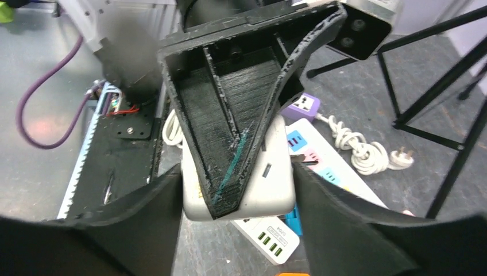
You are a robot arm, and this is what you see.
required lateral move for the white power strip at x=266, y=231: Right
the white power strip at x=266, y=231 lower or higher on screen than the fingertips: Lower
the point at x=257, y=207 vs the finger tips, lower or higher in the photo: Lower
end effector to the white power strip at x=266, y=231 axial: 42 mm
